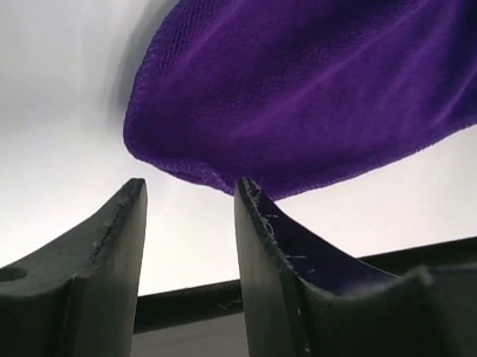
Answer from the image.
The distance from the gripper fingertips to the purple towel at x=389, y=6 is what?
Distance is 13 centimeters.

